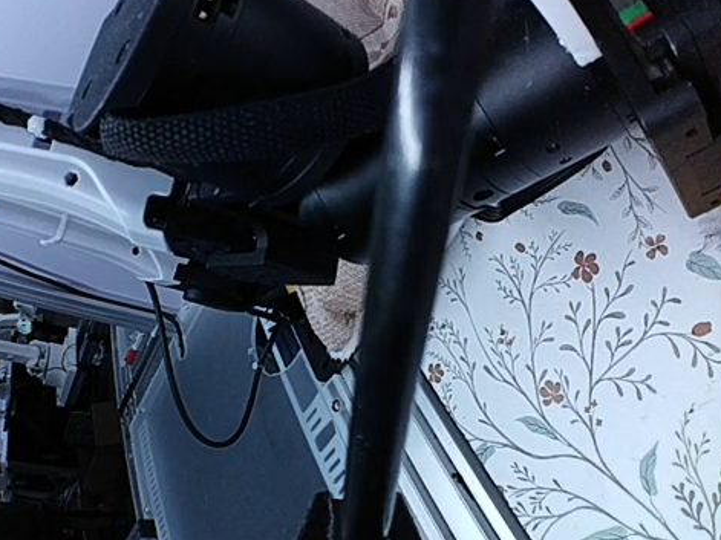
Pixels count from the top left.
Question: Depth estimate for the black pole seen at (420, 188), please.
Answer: approx. 1.6 in

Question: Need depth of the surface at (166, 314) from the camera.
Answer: approx. 27.6 in

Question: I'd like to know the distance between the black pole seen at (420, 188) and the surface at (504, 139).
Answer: approx. 3.9 in

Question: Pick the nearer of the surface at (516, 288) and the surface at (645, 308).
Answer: the surface at (645, 308)

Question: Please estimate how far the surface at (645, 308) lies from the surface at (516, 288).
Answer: approx. 3.5 in

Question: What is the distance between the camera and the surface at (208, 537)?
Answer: approx. 20.8 in

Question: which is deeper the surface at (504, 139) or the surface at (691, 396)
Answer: the surface at (691, 396)

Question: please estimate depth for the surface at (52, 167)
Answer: approx. 7.0 in

